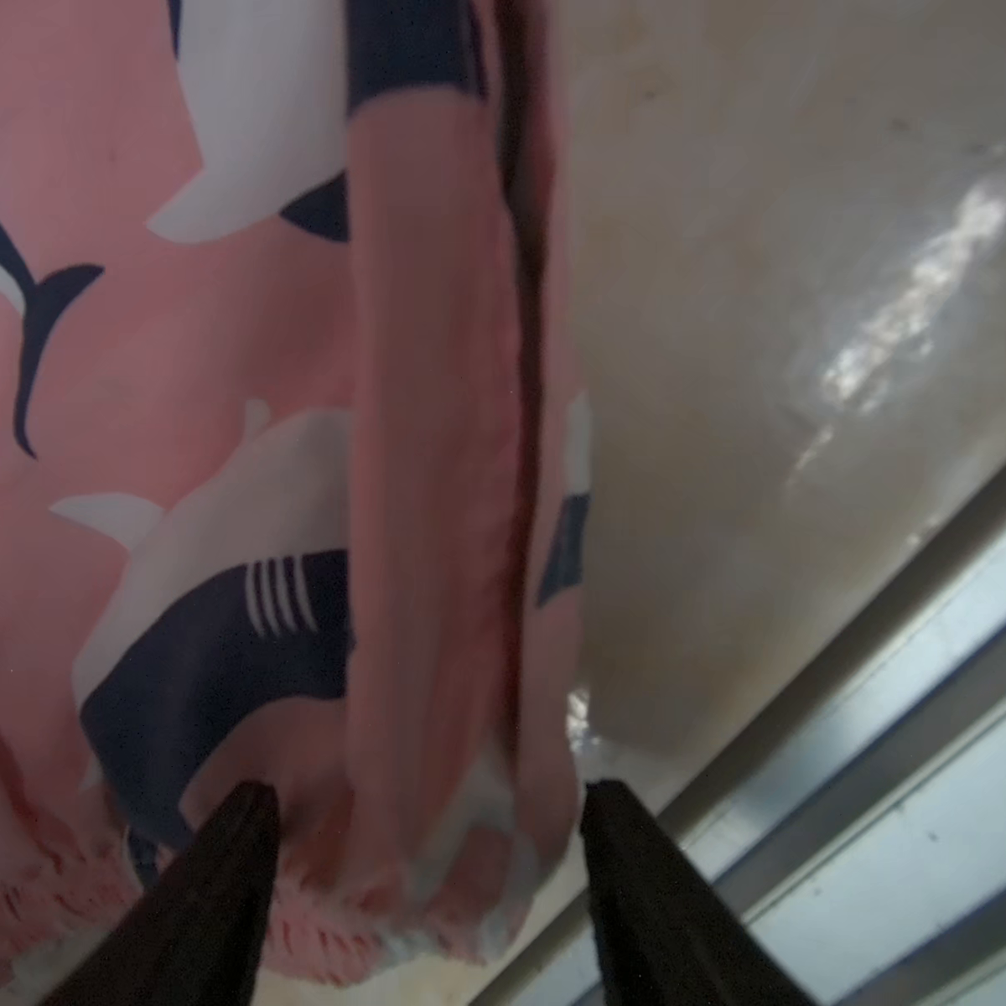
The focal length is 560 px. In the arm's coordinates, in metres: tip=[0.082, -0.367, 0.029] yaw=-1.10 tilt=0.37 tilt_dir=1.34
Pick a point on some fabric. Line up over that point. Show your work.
Fabric: pixel (98, 407)
Spot straight below the gripper: (447, 743)
Gap right in the image ≈ -0.072 m
Gap up in the image ≈ 0.061 m
Image right, in the arm's axes = (cos(yaw), sin(yaw)) = (cos(-1.10), sin(-1.10)) = (0.454, -0.891)
Image up, in the arm's axes = (-sin(yaw), cos(yaw)) = (0.891, 0.454)
Move = gap right × image right + gap up × image up = -0.072 × (0.454, -0.891) + 0.061 × (0.891, 0.454) = (0.022, 0.092) m
Target = tip + move = (0.082, -0.367) + (0.022, 0.092) = (0.104, -0.275) m
Distance to move = √(0.022² + 0.092²) = 0.095 m
Already lined up (within 0.02 m)? 0.095 ≥ 0.02, so no
